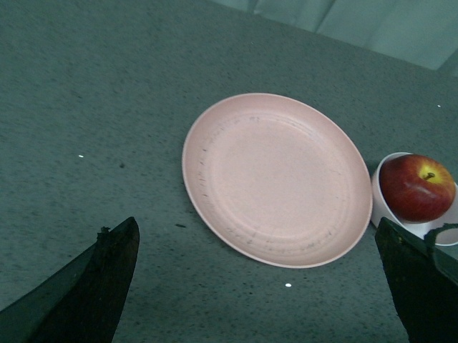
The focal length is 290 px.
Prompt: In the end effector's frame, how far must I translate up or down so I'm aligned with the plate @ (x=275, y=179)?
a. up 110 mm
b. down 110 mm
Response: b

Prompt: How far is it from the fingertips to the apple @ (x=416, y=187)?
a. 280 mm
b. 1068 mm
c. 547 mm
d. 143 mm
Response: a

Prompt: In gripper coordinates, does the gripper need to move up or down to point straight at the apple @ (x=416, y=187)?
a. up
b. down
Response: b

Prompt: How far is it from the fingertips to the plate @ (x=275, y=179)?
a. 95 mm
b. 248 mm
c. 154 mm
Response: b

